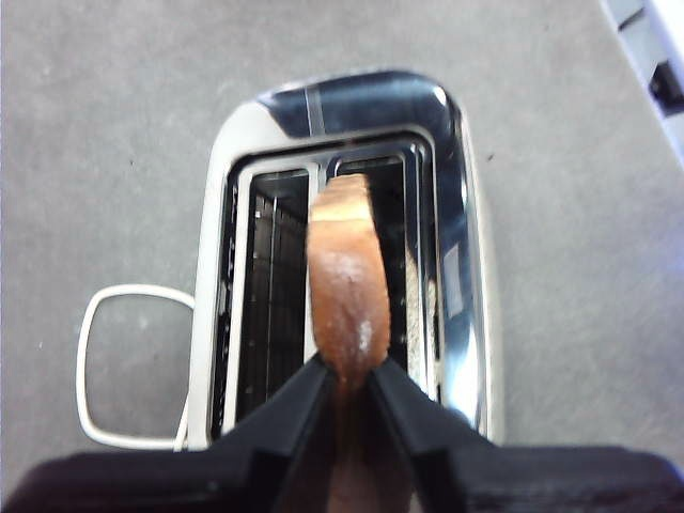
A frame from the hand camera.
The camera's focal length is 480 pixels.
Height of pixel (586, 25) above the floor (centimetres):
0.0
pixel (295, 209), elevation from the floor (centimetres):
15.1
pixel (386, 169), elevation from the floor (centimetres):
17.9
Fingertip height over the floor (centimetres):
28.0
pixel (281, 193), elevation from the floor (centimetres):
16.3
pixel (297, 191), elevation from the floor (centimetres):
16.4
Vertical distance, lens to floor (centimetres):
40.7
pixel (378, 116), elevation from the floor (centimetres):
18.4
